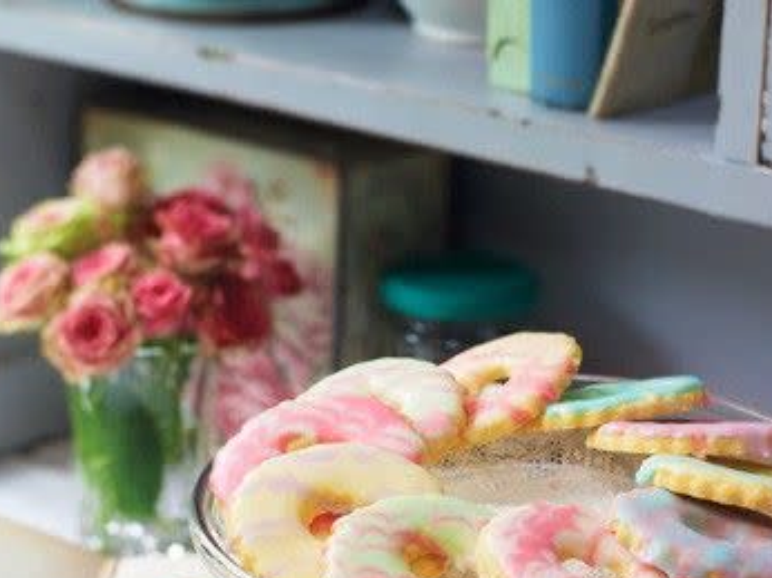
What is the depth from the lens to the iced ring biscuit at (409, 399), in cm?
122.9
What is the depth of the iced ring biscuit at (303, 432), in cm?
120.5
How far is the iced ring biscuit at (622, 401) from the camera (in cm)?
119.6
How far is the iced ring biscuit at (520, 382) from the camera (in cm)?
123.4
